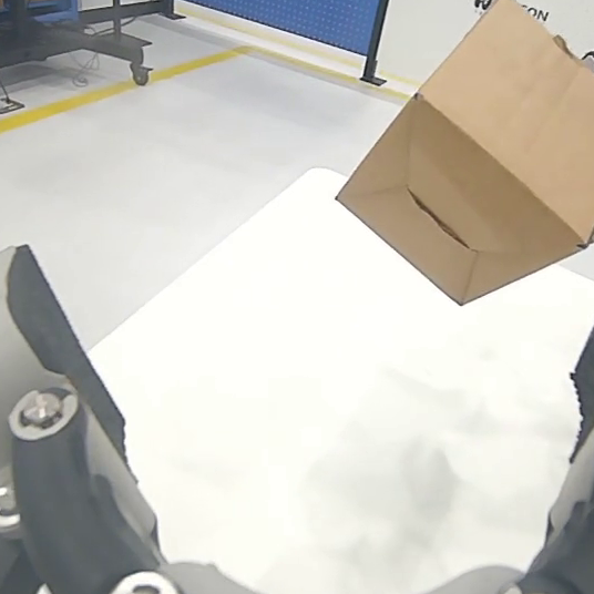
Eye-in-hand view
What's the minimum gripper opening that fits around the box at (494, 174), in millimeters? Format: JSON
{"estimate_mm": 77}

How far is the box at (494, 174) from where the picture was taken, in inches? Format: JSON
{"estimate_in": 7.2}

